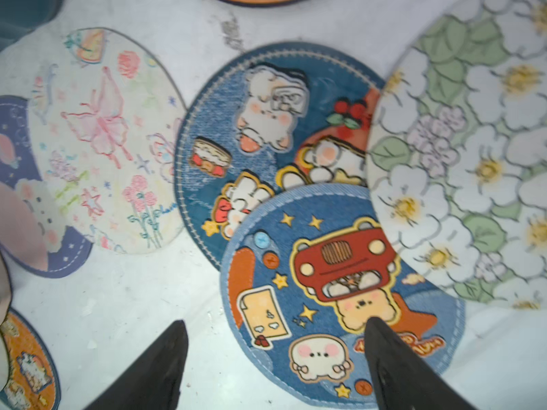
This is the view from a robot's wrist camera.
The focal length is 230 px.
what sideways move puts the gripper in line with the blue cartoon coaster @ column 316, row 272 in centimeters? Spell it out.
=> Right: three centimetres.
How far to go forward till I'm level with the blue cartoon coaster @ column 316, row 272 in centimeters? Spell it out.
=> Eight centimetres.
